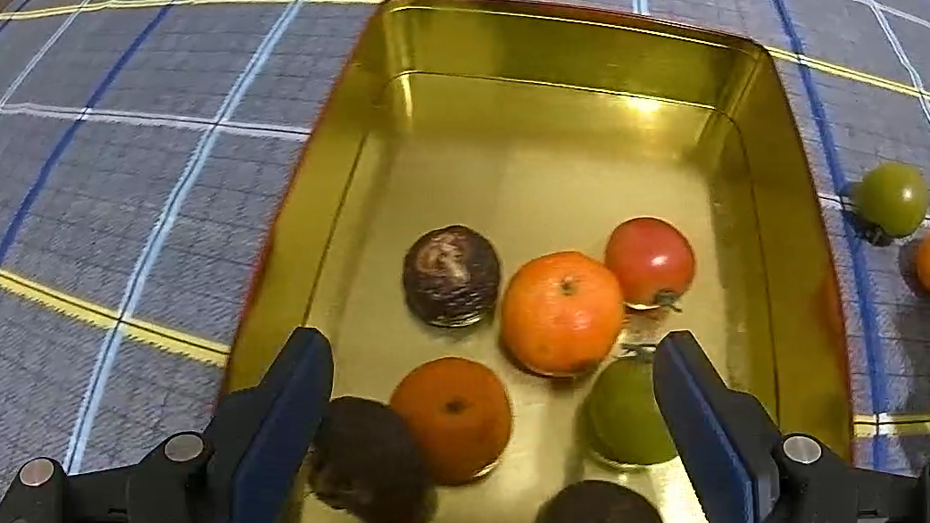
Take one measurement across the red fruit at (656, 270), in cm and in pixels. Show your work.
True size: about 3.3 cm
Edges: (629, 220), (674, 303)
Size in the image = sqrt((674 - 629)^2 + (303 - 220)^2) = 94 px
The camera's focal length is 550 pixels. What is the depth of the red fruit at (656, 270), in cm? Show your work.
Distance = focal length * true size / size in the image = 550 * 3.3 / 94 = 19.3 cm
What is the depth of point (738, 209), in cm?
22.3
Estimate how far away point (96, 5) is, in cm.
32.4
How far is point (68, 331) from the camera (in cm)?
17.9
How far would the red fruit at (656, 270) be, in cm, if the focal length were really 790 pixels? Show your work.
Distance = focal length * true size / size in the image = 790 * 3.3 / 94 = 27.7 cm
